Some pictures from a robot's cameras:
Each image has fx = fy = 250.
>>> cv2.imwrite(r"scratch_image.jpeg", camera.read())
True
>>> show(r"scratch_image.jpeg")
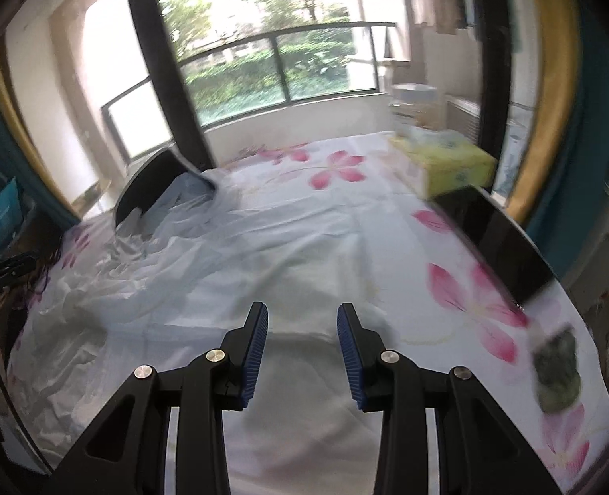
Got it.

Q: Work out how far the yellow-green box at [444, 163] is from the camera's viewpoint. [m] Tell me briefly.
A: Somewhere near 0.232m.
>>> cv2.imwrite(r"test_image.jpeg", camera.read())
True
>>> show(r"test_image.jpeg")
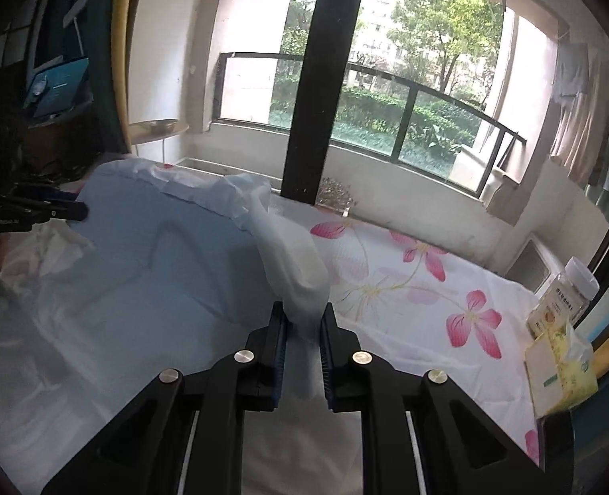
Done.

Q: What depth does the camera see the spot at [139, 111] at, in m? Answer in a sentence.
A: I'd estimate 1.157m.
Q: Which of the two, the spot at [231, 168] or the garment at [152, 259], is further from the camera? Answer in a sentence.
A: My answer is the spot at [231, 168].
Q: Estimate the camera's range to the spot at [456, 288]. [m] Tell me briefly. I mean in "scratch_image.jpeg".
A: 0.181m, roughly.
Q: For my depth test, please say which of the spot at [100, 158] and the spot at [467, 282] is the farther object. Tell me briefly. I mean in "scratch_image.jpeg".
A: Looks like the spot at [100, 158].
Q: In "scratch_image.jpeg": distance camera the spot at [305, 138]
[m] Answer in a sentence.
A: That's 1.746m.
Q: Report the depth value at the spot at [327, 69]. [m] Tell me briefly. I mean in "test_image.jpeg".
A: About 0.290m from the camera.
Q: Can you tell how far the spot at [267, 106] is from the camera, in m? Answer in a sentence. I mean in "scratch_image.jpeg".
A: I'd say 1.643m.
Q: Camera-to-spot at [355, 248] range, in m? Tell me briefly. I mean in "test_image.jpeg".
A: About 0.296m from the camera.
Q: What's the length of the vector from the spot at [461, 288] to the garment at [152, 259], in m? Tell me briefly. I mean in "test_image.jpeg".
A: Roughly 0.338m.
